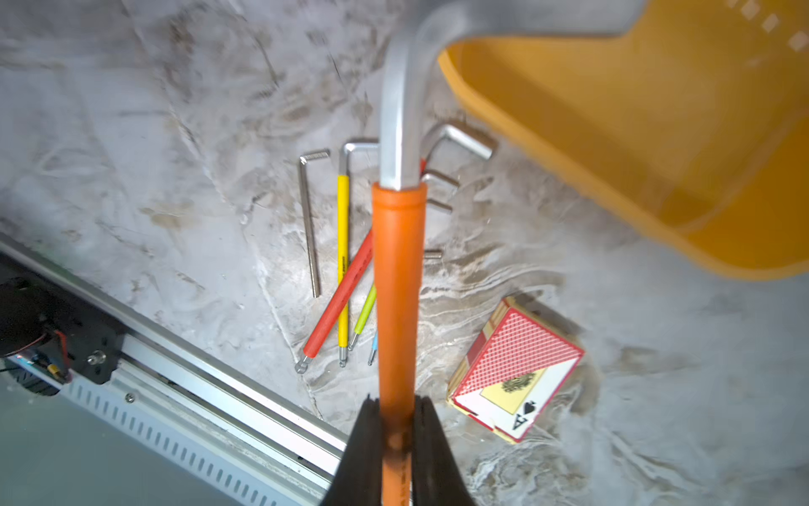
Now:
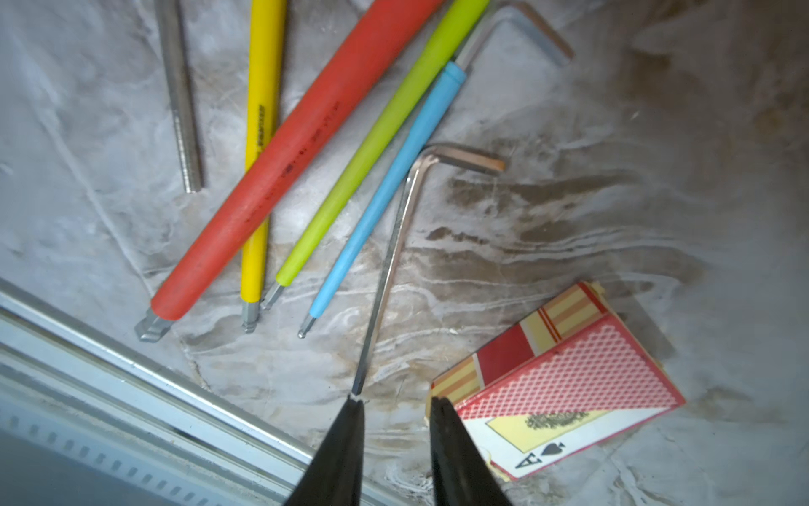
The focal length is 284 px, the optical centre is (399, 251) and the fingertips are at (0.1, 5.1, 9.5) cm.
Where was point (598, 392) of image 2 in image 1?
[531, 356]
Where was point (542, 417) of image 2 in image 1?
[510, 382]
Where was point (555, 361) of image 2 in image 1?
[498, 341]
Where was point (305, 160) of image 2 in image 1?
[361, 272]
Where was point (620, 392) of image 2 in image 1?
[544, 353]
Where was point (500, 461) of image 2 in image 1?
[501, 426]
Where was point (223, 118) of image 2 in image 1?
[328, 264]
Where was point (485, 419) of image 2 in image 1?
[478, 391]
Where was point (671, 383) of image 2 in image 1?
[567, 340]
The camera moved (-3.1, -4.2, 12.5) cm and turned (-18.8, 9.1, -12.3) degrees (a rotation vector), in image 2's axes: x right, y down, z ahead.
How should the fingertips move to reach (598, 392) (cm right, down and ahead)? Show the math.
Same point in image 1: (531, 356)
Lens distortion: small
Without the rotation = (531, 356) rotated by (18.8, -9.1, 12.3) degrees = (460, 274)
Disparity in x = 460 − 598 = -138 px
Pixels from centre = 460 − 399 = 61 px
Depth = (focal length × move right − pixels from centre × move ahead) ÷ disparity = (284 × (-3.1) − 61 × 12.5) ÷ (-138) = (-880.4 − 762.5) ÷ (-138) = -1642.9 ÷ (-138) = 11.9 cm
Right of the camera ≈ 8.4 cm
Down from the camera ≈ 5.5 cm
Offset = (right, down, depth) − fingertips = (8.4, 5.5, 11.9) − (0.1, 5.1, 9.5) = (8.3, 0.4, 2.4) cm
Would closing now pinch that exact spot? no
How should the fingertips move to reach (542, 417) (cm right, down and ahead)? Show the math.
Same point in image 1: (510, 382)
Lens distortion: small
Without the rotation = (510, 382) rotated by (18.8, -9.1, 12.3) degrees = (436, 291)
Disparity in y = 291 − 417 = -126 px
Pixels from centre = 291 − 251 = 40 px
Depth = (focal length × move down − pixels from centre × move ahead) ÷ disparity = (284 × (-4.2) − 40 × 12.5) ÷ (-126) = (-1192.8 − 500) ÷ (-126) = -1692.8 ÷ (-126) = 13.4 cm
Right of the camera ≈ 6.8 cm
Down from the camera ≈ 7.3 cm
Offset = (right, down, depth) − fingertips = (6.8, 7.3, 13.4) − (0.1, 5.1, 9.5) = (6.7, 2.2, 3.9) cm
Would closing now pinch that exact spot? no
